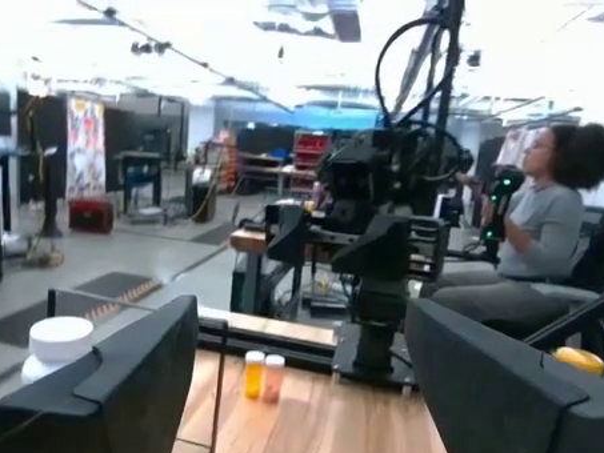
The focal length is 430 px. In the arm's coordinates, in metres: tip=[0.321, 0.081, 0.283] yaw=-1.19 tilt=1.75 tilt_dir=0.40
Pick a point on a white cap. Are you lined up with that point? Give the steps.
White cap: at (62, 333)
Where the gripper would land if lowered vertically: below the picture
Gap right in the picture: about -0.183 m
Gap up in the picture: about 0.247 m
Picture right, in the arm's axes = (cos(yaw), sin(yaw)) = (cos(-1.19), sin(-1.19)) = (0.372, -0.928)
Picture up, in the arm's axes = (-sin(yaw), cos(yaw)) = (0.928, 0.372)
Move = gap right * picture right + gap up * picture up = -0.183 * (0.372, -0.928) + 0.247 * (0.928, 0.372) = (0.161, 0.262) m
Goal = tip + move = (0.321, 0.081) + (0.161, 0.262) = (0.482, 0.343) m
Distance to move = sqrt(0.161^2 + 0.262^2) = 0.308 m
Lined up (within 0.02 m)? 0.308 >= 0.02, so no
